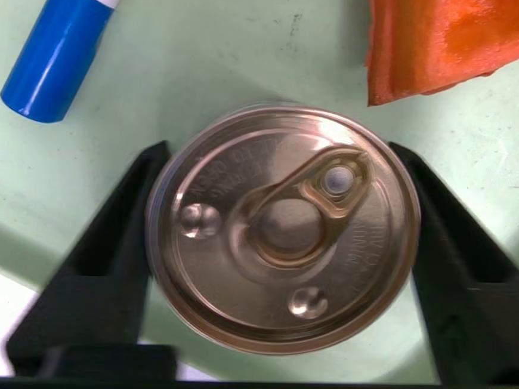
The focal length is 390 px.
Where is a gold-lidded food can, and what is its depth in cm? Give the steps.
Location: (284, 216)
Edge pixels: (147, 229), (419, 229)
Apparent size = 419 - 147 = 272 px
Real size ≈ 6.6 cm
Distance from the camera = focal length · real size / apparent size = 390 · 6.6 / 272 = 9.5 cm
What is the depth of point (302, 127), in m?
0.090
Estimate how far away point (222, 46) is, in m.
0.114
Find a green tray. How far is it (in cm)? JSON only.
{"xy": [236, 33], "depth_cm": 11.3}
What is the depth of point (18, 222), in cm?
13.3
